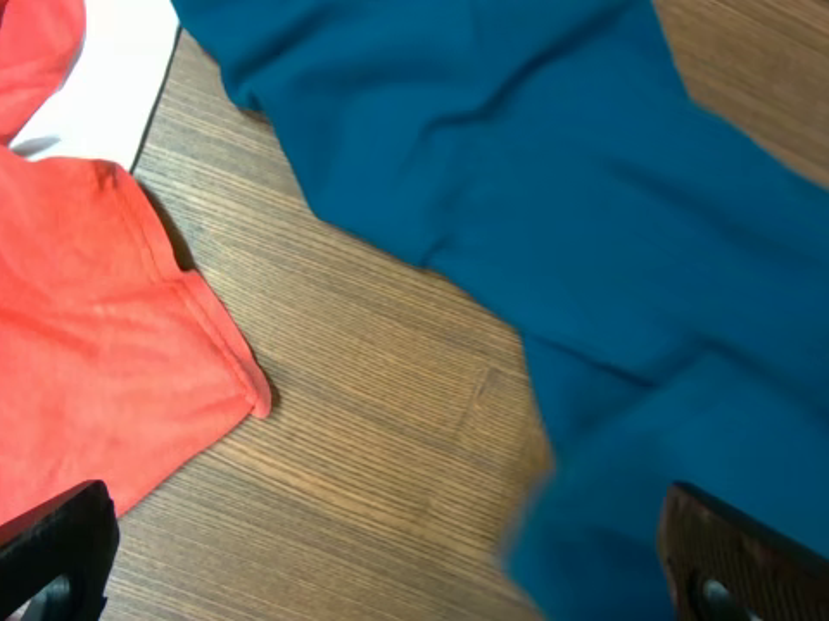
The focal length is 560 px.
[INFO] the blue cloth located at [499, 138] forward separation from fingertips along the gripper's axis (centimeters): 23.6
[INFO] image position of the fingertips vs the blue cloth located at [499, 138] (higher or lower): lower
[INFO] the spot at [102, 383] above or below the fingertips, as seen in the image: above
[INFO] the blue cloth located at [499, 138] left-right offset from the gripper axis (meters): right 0.058
